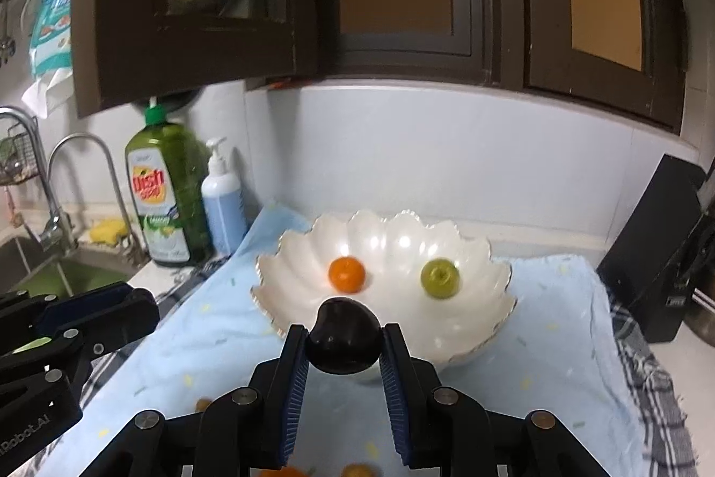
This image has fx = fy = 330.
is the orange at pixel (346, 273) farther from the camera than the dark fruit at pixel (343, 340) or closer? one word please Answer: farther
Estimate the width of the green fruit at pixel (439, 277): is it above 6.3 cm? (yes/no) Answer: no
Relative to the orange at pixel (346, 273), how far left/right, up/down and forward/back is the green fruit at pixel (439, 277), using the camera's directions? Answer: 10.8 cm to the right, then 0.5 cm down, then 2.3 cm back
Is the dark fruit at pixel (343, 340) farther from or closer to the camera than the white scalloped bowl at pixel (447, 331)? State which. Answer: closer
